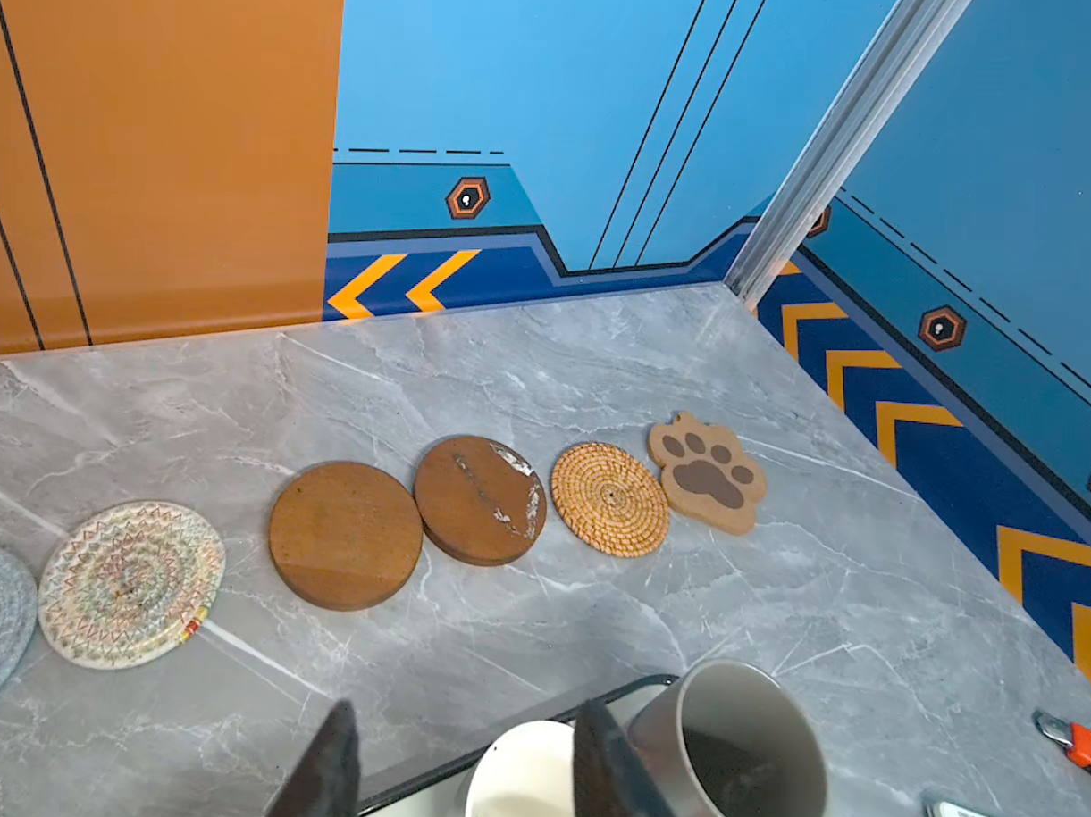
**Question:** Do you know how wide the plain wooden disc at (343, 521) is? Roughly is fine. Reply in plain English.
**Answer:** Probably around 107 millimeters.

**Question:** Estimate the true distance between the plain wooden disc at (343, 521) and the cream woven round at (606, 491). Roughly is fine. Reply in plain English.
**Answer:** Just about 228 millimeters.

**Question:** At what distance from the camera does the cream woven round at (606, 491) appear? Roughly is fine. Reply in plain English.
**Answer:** Looks like 524 millimeters.

